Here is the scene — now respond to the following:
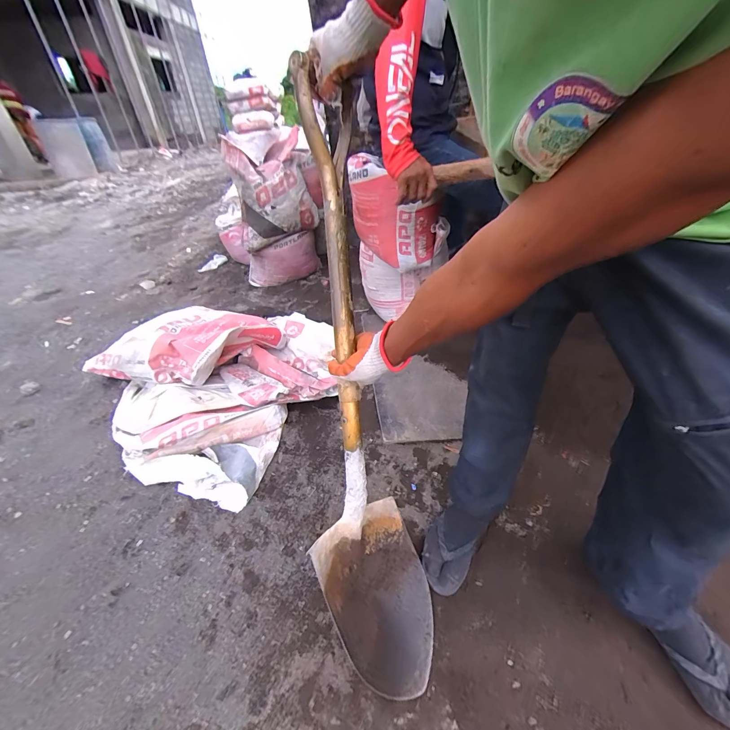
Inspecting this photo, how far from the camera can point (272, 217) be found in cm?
143.1

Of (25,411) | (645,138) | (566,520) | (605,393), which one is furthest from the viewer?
(25,411)

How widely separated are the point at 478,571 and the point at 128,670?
26.63 inches

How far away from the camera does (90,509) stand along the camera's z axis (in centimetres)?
82.3

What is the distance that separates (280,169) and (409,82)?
840mm

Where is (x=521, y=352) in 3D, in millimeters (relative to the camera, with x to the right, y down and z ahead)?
(233, -18, 500)

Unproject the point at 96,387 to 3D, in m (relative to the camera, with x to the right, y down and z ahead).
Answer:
(-0.926, 0.078, 1.157)

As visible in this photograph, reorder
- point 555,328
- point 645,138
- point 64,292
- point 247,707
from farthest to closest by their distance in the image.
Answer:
point 64,292, point 247,707, point 555,328, point 645,138

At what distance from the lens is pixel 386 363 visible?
48.2 centimetres

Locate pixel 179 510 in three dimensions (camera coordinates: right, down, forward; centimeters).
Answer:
(-45.1, 35.4, 81.6)

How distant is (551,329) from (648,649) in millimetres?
602

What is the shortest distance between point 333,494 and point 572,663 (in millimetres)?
542

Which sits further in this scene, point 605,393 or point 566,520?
point 605,393

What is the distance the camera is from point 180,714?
0.554 m

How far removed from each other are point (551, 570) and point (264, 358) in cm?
94.0

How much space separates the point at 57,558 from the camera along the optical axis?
0.739 m

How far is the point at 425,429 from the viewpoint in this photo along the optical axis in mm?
947

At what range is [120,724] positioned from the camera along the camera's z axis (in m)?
0.548

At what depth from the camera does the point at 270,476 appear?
34.49 inches

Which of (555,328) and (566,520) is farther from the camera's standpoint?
(566,520)

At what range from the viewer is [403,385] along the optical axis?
1.072 m

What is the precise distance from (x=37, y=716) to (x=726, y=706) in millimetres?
1099

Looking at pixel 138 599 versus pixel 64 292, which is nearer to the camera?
pixel 138 599
